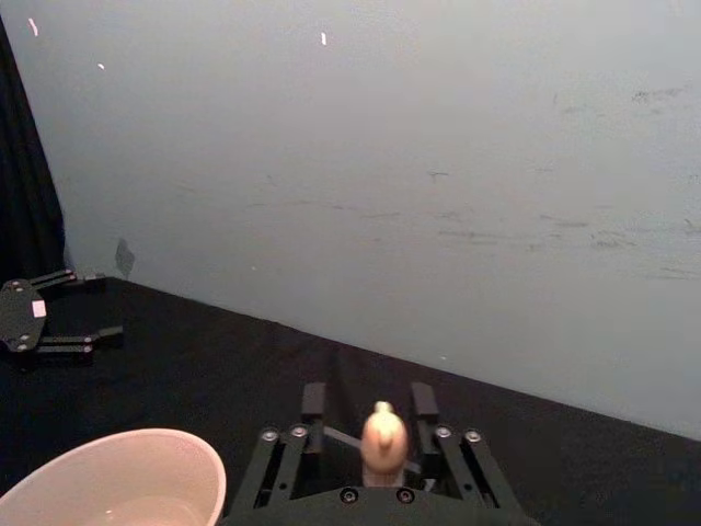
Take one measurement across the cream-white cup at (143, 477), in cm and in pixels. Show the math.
Actual span ≈ 12.2 cm
Endpoints: (26, 477), (225, 477)
Span in pixels = 225 - 26 = 199 px
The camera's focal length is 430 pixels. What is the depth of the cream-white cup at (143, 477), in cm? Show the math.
Distance = focal length * actual span / span in pixels = 430 * 12.2 / 199 = 26.4 cm
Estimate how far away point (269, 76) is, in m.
0.51
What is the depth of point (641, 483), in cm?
32.2
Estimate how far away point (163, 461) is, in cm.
28.9
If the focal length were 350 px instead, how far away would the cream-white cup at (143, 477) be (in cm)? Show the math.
Distance = focal length * actual span / span in pixels = 350 * 12.2 / 199 = 21.5 cm
